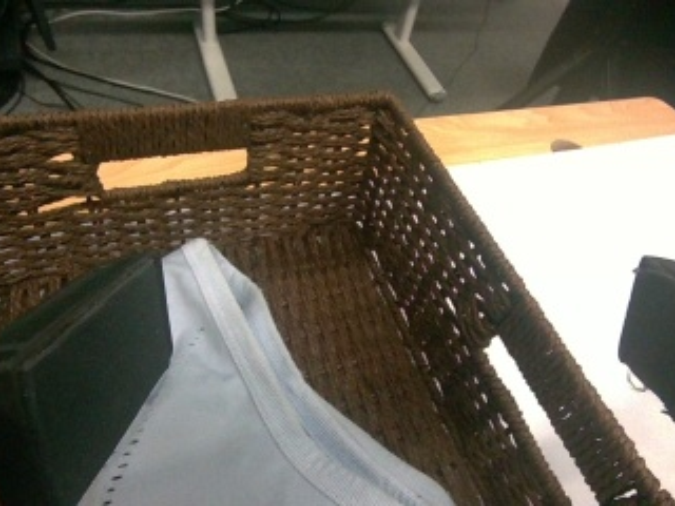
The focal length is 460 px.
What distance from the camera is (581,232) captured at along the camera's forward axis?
1.333 ft

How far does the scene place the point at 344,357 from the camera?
28.9cm

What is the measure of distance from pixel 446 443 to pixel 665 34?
1360mm

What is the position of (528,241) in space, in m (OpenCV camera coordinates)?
(0.165, -0.010, 0.389)

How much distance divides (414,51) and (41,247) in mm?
1729

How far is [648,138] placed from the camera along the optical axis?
0.564m

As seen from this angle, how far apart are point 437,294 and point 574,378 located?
9.5 centimetres

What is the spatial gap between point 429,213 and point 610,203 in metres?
0.288

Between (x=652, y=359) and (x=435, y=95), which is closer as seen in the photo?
(x=652, y=359)

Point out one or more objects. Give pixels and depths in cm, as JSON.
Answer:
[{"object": "brown basket", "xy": [454, 277], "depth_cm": 24.0}]

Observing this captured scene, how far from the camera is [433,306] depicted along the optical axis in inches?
10.48

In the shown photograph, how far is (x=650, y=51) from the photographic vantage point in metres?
1.194

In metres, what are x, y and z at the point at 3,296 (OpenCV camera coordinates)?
(-0.198, 0.026, 0.275)

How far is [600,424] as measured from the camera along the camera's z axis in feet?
0.549

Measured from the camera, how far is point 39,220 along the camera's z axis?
0.253m

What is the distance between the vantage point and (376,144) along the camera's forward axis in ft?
0.959

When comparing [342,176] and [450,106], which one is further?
[450,106]

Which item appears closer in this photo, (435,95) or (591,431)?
(591,431)
